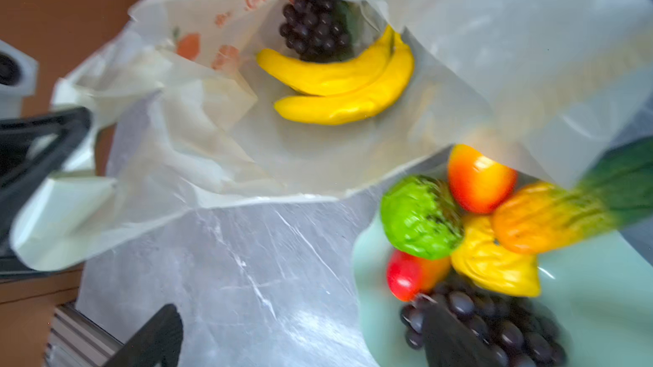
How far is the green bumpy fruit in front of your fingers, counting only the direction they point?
That'd be 0.123 meters.
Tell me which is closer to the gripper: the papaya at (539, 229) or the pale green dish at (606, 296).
The papaya sits closer.
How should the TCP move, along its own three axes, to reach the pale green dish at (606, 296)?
You'd move 0.242 meters right, 0.106 meters down and 0.090 meters forward.
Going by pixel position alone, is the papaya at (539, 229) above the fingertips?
Yes.
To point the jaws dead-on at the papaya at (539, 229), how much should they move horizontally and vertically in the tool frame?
To center the papaya at (539, 229) on the tool axis, the gripper moves 0.167 meters right and 0.044 meters down.
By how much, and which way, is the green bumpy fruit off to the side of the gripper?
0.096 meters right, approximately.
